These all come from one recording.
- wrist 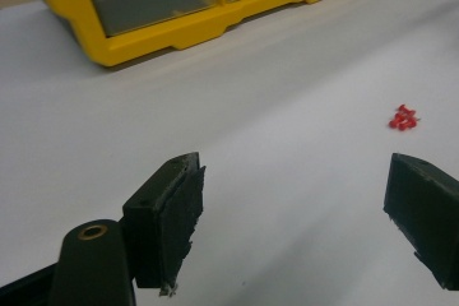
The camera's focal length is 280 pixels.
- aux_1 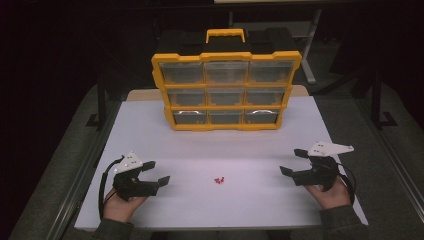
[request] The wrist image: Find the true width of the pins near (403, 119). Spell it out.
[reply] two centimetres
